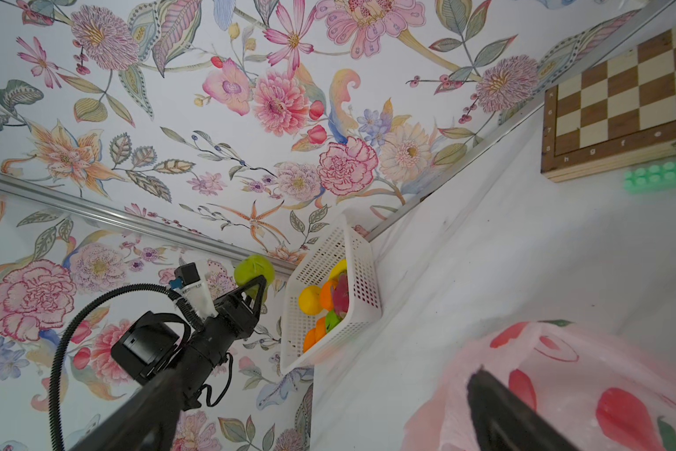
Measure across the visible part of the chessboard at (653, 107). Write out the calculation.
True size ~ 12.3 cm
Endpoints: (639, 44), (665, 156)
Size in pixels = sqrt((665 - 639)**2 + (156 - 44)**2) = 115 px
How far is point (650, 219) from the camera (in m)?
0.297
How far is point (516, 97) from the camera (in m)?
0.488
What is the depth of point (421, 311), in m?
0.531
